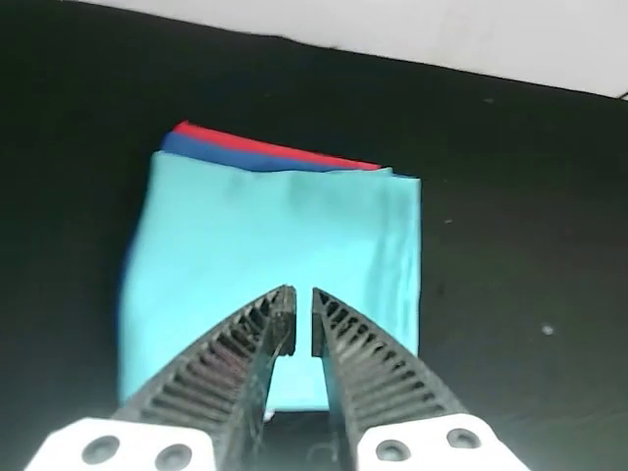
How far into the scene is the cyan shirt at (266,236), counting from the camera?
around 28.6 cm
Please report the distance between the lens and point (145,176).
around 32.7 cm
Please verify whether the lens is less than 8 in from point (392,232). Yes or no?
no
